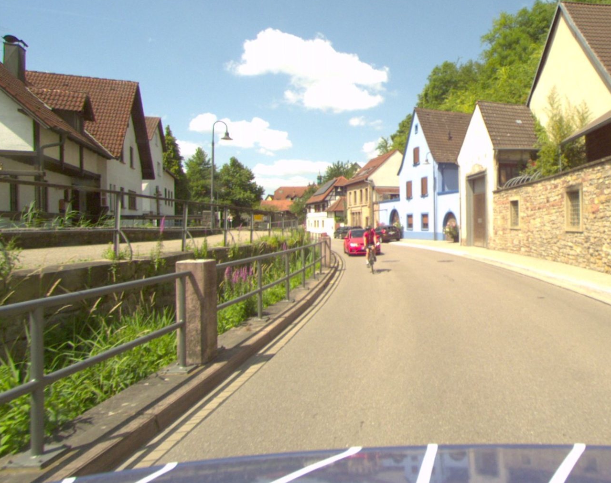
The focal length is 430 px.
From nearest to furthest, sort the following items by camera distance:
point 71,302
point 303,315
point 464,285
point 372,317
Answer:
1. point 71,302
2. point 372,317
3. point 303,315
4. point 464,285

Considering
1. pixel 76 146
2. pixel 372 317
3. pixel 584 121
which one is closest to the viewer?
pixel 372 317

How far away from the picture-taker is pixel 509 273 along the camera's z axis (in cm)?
1260

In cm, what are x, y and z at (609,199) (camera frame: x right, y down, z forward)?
(730, -100, 893)

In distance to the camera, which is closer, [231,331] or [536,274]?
[231,331]

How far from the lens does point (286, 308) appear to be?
8.83 meters

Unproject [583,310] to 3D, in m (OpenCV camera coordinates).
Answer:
(4.98, 1.28, 6.86)

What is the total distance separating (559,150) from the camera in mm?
13065

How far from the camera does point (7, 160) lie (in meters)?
18.5

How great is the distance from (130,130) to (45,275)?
85.4 ft

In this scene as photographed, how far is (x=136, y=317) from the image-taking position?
22.2ft

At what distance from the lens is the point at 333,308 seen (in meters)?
9.24

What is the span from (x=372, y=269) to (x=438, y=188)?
71.0 feet

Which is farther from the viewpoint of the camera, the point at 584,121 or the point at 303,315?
the point at 584,121

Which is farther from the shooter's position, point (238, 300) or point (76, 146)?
point (76, 146)

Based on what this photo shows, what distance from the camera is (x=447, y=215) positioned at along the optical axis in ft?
106

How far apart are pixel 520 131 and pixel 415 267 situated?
10.4 m

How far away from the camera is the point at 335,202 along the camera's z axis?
69.9 m

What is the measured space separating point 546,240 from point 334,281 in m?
7.42

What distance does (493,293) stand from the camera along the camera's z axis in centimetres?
923

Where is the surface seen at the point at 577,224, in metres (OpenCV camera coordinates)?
(8.23, -0.49, 11.53)

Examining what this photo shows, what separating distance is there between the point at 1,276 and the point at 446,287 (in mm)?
8511

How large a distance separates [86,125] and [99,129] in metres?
0.60
